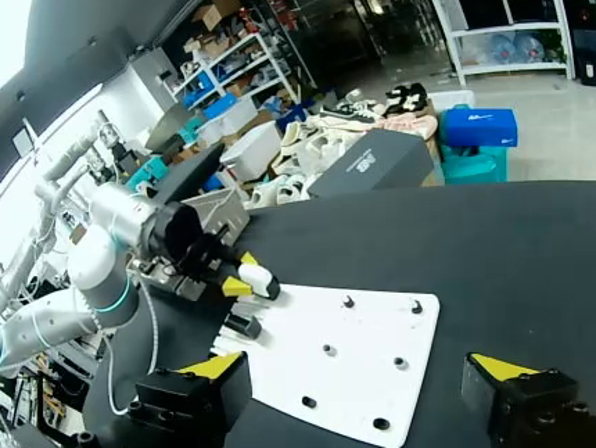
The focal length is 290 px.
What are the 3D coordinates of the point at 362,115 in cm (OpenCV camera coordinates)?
(25.3, -45.9, 114.9)

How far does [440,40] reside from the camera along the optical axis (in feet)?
10.851

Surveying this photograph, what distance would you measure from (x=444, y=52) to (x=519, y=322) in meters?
4.479

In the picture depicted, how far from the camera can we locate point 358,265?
0.365 metres

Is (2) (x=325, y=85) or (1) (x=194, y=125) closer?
(1) (x=194, y=125)

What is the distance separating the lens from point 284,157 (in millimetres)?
1312

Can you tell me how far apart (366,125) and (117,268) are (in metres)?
1.006

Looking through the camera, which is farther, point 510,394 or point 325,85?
point 325,85

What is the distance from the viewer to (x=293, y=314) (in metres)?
0.356

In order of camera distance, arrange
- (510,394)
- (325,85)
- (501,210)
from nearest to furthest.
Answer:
(510,394) → (501,210) → (325,85)

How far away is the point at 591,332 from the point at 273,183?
1091 mm

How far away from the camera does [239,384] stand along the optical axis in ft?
0.298

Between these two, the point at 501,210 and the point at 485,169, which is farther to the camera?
the point at 485,169

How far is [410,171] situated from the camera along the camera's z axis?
767 mm

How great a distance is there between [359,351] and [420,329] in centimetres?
6.6

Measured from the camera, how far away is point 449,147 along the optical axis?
3.805 ft

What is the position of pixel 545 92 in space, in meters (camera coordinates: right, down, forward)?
(1.993, -1.218, 1.631)

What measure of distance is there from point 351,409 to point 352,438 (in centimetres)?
2.9

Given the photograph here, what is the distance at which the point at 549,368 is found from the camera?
0.152m

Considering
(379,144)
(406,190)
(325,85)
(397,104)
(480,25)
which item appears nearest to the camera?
(406,190)

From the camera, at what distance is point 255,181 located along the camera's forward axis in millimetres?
1958

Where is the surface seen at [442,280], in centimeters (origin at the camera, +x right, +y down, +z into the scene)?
(15.3, 6.0, 28.0)

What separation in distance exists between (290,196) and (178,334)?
1.980ft
